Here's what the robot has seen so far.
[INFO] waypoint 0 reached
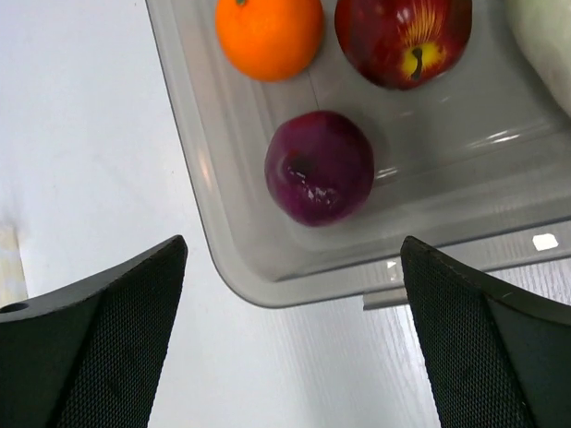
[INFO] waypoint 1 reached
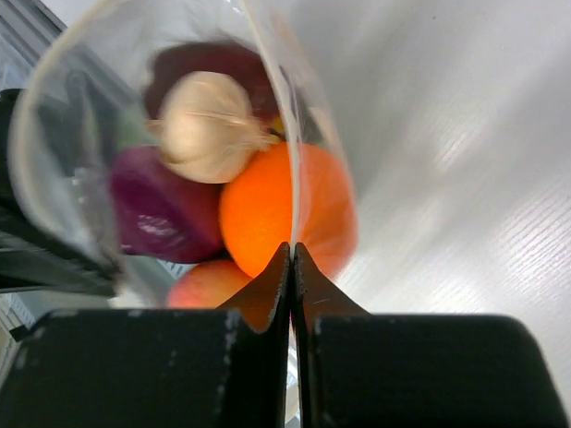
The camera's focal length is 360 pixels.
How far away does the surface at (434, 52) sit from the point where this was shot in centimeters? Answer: approximately 26.0 cm
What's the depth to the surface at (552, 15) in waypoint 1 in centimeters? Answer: approximately 22.2 cm
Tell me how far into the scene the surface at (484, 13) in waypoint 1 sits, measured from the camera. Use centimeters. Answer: approximately 24.0 cm
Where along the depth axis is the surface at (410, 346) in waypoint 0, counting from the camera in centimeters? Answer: approximately 28.2 cm
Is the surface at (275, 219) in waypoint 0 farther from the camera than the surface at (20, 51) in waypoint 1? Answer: no
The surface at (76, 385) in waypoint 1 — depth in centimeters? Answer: approximately 3.8 cm
